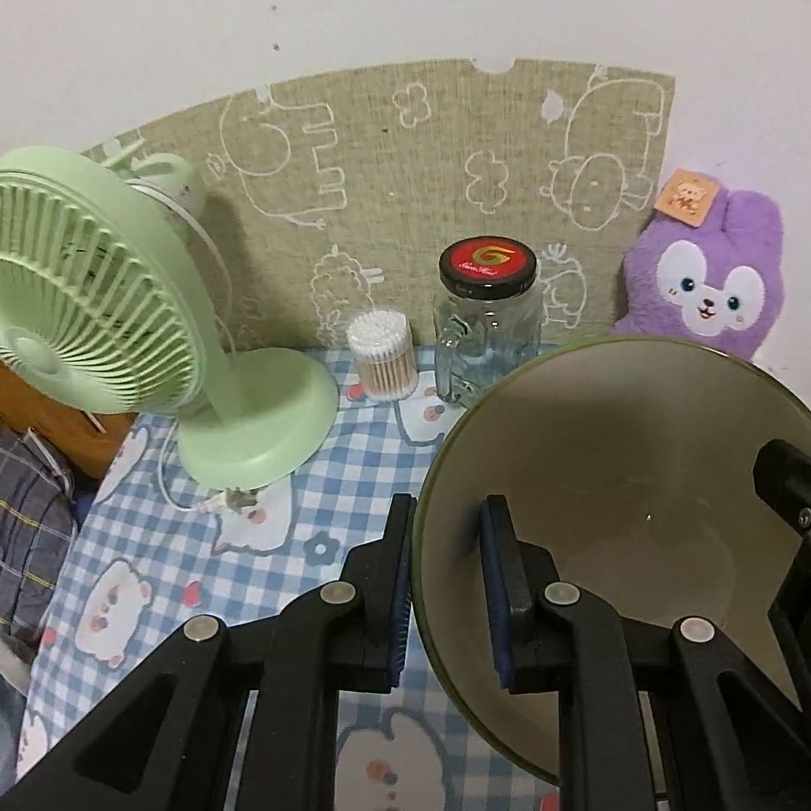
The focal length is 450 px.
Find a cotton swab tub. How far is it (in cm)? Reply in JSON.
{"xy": [382, 356], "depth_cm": 37.4}
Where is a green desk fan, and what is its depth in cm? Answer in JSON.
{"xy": [98, 320], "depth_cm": 16.9}
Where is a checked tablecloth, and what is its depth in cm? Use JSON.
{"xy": [310, 502], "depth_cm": 34.7}
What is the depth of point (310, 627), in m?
0.067
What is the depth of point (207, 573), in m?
0.302
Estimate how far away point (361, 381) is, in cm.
40.9
